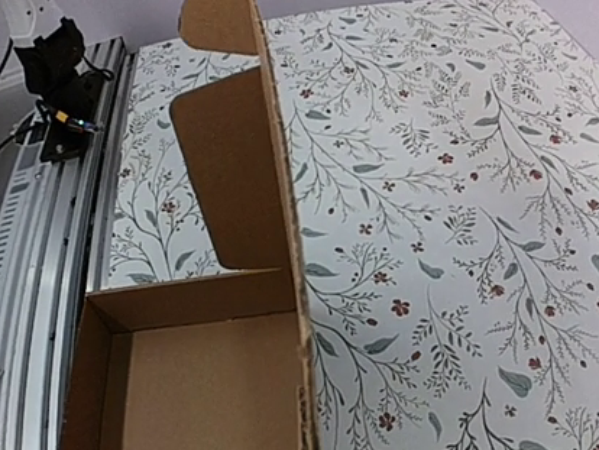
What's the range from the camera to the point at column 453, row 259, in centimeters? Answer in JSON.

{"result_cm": 45.2}

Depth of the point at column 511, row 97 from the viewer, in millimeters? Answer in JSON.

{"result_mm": 597}

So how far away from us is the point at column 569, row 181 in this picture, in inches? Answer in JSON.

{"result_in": 19.6}

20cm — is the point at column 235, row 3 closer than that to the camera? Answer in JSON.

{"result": false}

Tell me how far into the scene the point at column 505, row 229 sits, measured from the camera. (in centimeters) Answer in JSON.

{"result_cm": 46.7}

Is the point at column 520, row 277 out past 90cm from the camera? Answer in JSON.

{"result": false}

